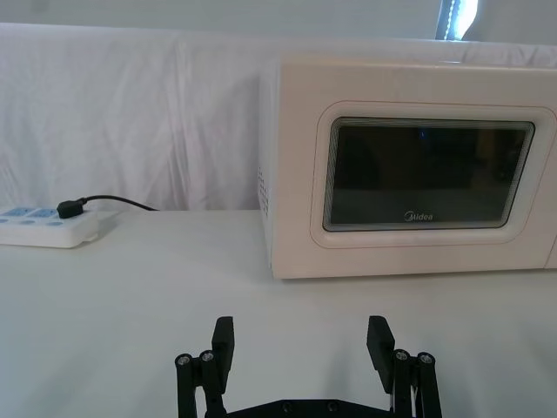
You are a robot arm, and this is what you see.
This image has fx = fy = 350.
What is the true 3D distance from the spot at pixel (199, 179) to the spot at pixel (14, 286)? Tell me briefly.
Answer: Roughly 34.8 cm.
Give me the range from the camera to the spot at pixel (298, 286). Answer in a sentence.
Answer: The camera is 40.4 cm from the spot at pixel (298, 286).
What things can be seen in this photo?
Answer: A microwave, a power strip with a black plug and cord, a white tabletop, a white cloth backdrop and a black gripper are in view.
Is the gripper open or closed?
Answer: It is open.
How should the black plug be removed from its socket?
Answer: Grip the plug body, not the cord.
How far back from the lens is the spot at pixel (400, 17)? Answer in a sentence.
Answer: It's about 84.1 cm away.
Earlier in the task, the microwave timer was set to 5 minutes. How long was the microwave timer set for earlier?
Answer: The microwave timer was set for 5 minutes.
Which sits in front relative to the camera, the white power strip seen at (43, 228) or the spot at pixel (199, 179)? Answer in a sentence.
Answer: The closer one is the white power strip seen at (43, 228).
